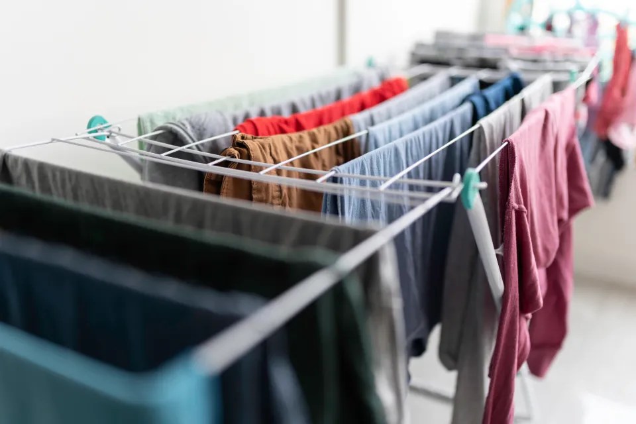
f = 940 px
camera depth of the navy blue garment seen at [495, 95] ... 1.9 m
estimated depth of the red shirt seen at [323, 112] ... 1.8 m
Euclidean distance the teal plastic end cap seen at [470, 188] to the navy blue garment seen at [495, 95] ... 0.6 m
